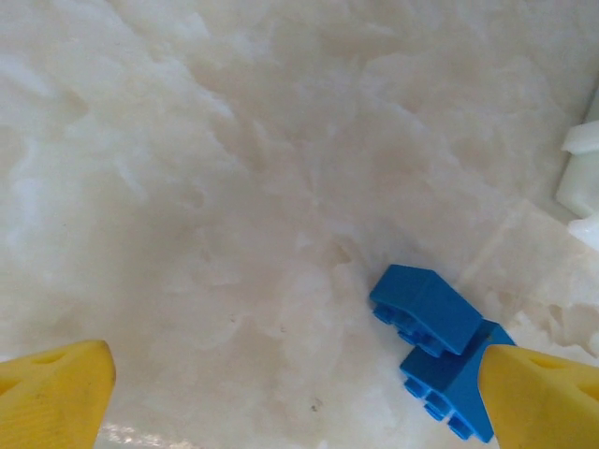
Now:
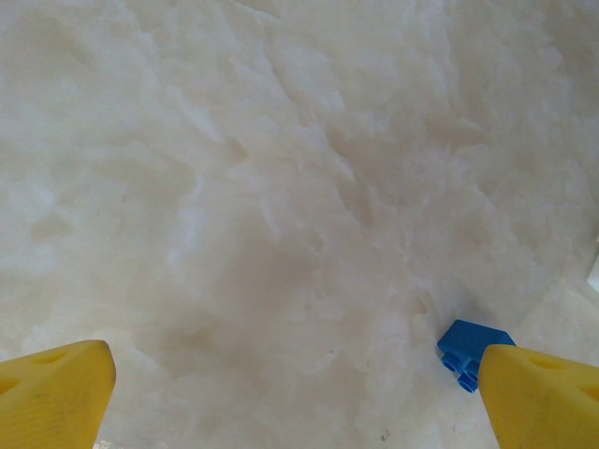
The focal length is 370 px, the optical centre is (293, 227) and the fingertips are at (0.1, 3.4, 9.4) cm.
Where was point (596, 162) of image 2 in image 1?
[556, 55]
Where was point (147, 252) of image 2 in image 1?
out of view
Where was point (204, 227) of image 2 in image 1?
[47, 199]
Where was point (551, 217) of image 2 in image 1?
[502, 129]
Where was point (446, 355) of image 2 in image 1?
[380, 307]
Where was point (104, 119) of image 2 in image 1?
out of view
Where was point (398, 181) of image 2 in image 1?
[292, 112]
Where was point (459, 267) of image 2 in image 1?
[386, 202]
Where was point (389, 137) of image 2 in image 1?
[273, 60]
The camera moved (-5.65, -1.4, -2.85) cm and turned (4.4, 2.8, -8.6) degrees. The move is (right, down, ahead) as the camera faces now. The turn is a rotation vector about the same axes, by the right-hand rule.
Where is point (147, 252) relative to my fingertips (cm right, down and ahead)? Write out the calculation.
In image 1: out of view, so can't triangulate
Depth: about 15.1 cm
Right of the camera = (x - centre x) * depth / focal length = (147 - 293) * 15.1 / 370 = -6.0 cm
Down from the camera = (y - centre y) * depth / focal length = (252 - 227) * 15.1 / 370 = 1.0 cm
From the fingertips = (right, down, depth) - fingertips = (-6.0, 1.0, 15.1) - (0.1, 3.4, 9.4) = (-6.1, -2.4, 5.7) cm
If I closed now, would that point be between the fingertips? no
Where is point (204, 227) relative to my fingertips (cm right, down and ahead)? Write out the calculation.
In image 1: (47, 199)
Lens distortion: small
Without the rotation = (47, 199) rotated by (-4.4, -2.8, 8.6) degrees = (27, 188)
Disparity in x = 27 - 204 = -177 px
Pixels from centre = 27 - 293 = -266 px
Depth = (focal length * move right - pixels from centre * move ahead) / disparity = (370 * (-5.65) - (-266) * (-2.85)) / (-177) = (-2090.5 - 758.1) / (-177) = -2848.6 / (-177) = 16.1 cm
Right of the camera = (x - centre x) * depth / focal length = (204 - 293) * 16.1 / 370 = -3.9 cm
Down from the camera = (y - centre y) * depth / focal length = (227 - 227) * 16.1 / 370 = 0.0 cm
From the fingertips = (right, down, depth) - fingertips = (-3.9, 0.0, 16.1) - (0.1, 3.4, 9.4) = (-4.0, -3.4, 6.7) cm
If I closed now, would that point be between the fingertips? no
